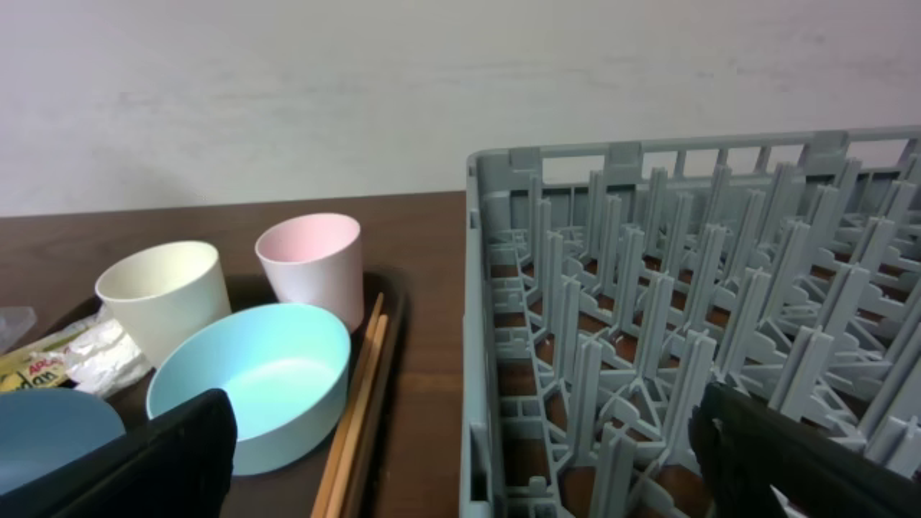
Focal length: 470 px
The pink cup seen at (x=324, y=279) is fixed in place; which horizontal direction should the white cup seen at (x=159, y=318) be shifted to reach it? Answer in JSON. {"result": "right"}
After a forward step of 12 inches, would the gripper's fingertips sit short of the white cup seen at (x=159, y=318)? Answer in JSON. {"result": false}
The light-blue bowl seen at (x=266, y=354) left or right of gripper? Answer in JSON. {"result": "left"}
